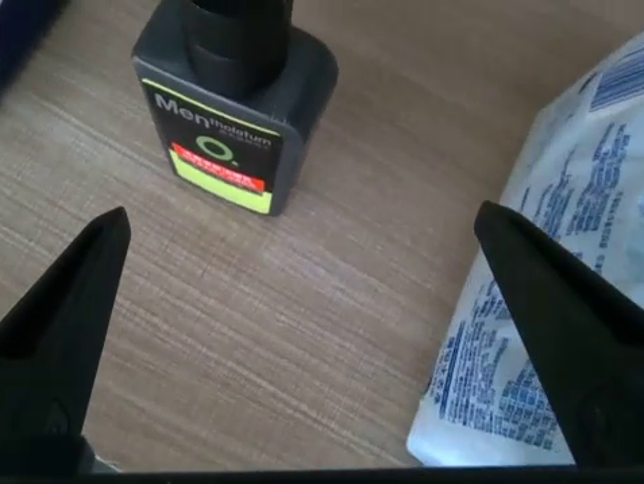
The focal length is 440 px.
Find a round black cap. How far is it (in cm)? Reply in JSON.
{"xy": [235, 29], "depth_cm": 11.3}
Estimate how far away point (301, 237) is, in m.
0.234
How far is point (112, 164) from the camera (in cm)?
23.6
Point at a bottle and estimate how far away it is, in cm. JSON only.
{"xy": [235, 72], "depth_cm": 12.9}
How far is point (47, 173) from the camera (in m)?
0.232
